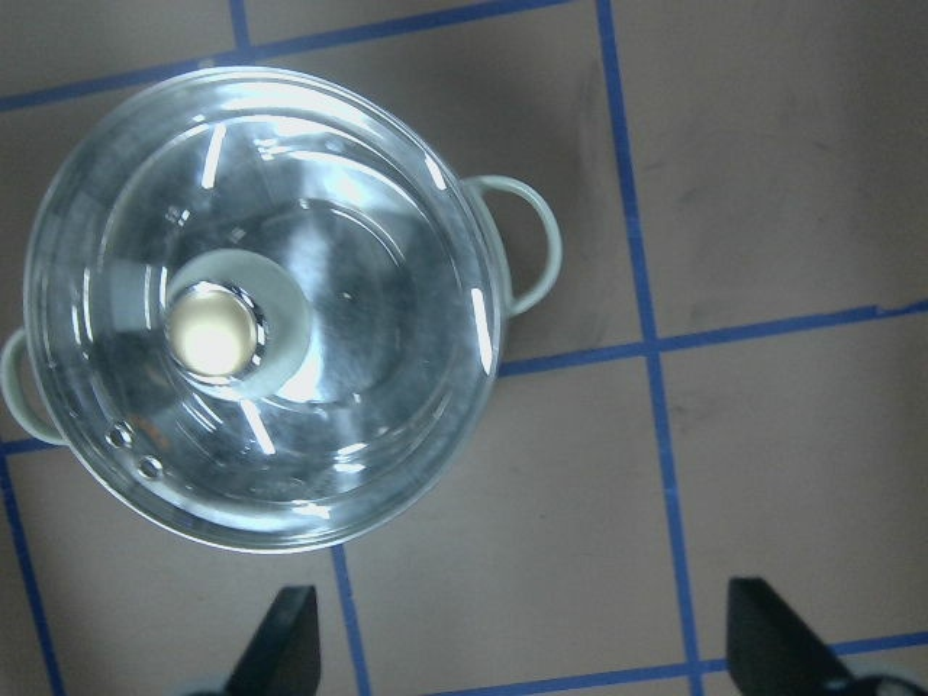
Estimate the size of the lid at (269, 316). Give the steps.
Actual span ≈ 24.2 cm
Edge pixels: (63, 166), (453, 450)
Span in the image = √((453 - 63)² + (450 - 166)²) = 482 px
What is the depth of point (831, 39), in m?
0.434
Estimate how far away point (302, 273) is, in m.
0.423
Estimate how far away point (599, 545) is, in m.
0.480
